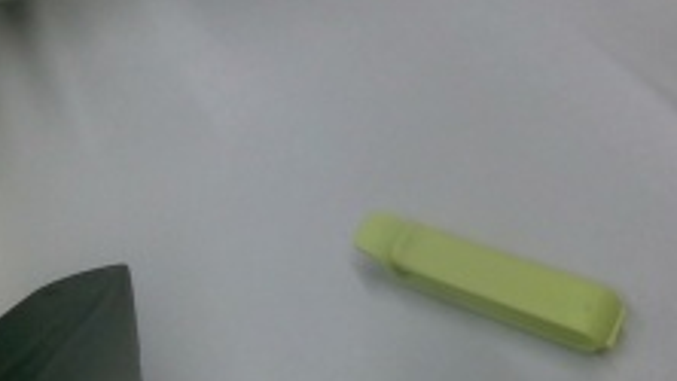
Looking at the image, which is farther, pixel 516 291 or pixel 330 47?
pixel 330 47

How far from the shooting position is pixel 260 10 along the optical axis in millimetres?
275

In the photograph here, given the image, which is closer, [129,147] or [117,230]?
[117,230]

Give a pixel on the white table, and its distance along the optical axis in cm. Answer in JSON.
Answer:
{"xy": [242, 80], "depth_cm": 24.9}

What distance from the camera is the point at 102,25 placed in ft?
0.985

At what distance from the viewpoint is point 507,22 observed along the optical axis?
0.229 m

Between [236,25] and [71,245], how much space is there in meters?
0.109

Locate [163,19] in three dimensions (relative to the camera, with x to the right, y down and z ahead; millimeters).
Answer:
(-72, -71, 290)

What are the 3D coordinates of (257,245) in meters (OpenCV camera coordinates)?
(-0.023, 0.016, 0.195)

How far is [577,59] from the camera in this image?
208mm

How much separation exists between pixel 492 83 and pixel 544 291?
0.085m

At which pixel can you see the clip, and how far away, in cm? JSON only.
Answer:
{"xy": [492, 284], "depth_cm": 15.3}

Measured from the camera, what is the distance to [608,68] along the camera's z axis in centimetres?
20.2

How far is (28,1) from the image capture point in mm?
333

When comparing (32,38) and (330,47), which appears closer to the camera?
(330,47)

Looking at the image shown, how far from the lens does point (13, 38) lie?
314 mm

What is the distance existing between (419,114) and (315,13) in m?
0.076

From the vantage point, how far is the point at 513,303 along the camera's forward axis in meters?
0.149

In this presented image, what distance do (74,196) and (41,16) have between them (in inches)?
5.07
